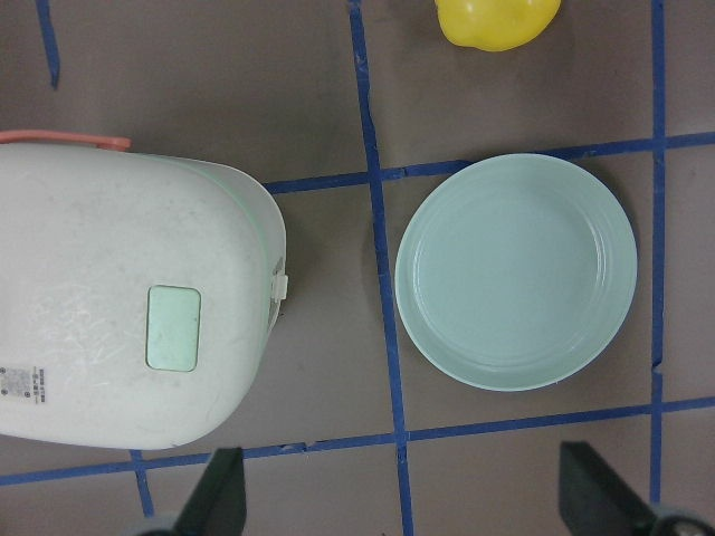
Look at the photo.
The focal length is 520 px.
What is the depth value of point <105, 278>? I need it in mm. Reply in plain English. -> The range from the camera to point <105, 278> is 257 mm.
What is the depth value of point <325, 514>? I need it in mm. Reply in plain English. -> The range from the camera to point <325, 514> is 498 mm.
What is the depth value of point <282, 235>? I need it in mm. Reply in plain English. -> The range from the camera to point <282, 235> is 397 mm.
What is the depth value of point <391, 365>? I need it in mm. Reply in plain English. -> The range from the camera to point <391, 365> is 468 mm.
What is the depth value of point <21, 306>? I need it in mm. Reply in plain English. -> The range from the camera to point <21, 306> is 259 mm.
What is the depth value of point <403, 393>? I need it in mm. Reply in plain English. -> The range from the camera to point <403, 393> is 473 mm.
